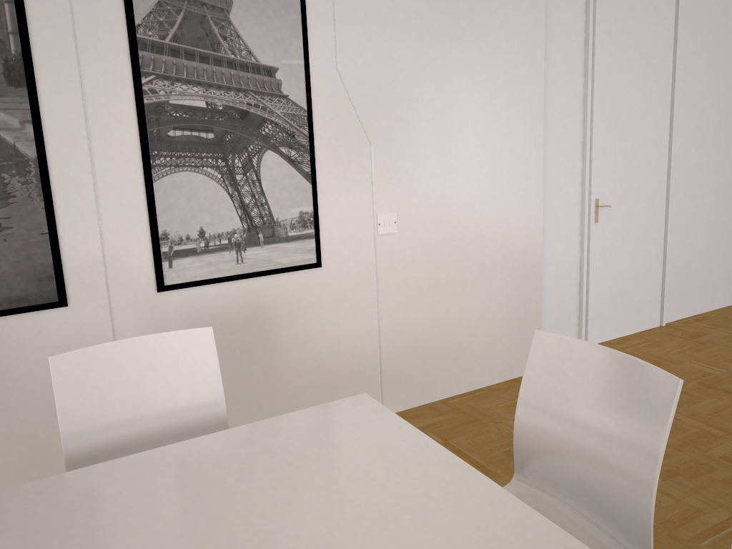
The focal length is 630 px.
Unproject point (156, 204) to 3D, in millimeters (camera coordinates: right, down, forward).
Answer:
(-888, -239, 2683)

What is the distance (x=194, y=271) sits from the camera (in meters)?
2.80

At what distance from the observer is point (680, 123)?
452 cm

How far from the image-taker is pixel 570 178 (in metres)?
4.07

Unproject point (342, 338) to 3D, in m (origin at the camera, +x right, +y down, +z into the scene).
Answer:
(-0.12, 0.40, 3.24)

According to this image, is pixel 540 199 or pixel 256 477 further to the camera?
pixel 540 199

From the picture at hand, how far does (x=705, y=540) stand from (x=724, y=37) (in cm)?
375

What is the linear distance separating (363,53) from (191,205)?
1.11 m

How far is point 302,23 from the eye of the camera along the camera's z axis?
288 centimetres

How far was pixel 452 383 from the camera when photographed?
3648 mm

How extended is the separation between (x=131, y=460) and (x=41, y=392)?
1216 mm

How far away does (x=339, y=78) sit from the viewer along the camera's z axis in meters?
3.02

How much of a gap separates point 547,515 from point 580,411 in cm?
31

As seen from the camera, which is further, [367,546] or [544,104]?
[544,104]

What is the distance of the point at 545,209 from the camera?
4.01 meters

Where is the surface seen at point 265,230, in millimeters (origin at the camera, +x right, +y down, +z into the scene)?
(-465, -142, 2937)

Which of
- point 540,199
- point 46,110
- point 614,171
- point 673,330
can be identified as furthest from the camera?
point 673,330

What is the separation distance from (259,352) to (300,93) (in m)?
1.23

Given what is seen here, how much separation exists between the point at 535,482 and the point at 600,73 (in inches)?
119

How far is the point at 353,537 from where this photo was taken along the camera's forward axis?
1276 mm

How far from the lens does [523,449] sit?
1869 millimetres

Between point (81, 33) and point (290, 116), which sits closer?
point (81, 33)

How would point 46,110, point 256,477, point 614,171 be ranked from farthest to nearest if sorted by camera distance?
1. point 614,171
2. point 46,110
3. point 256,477
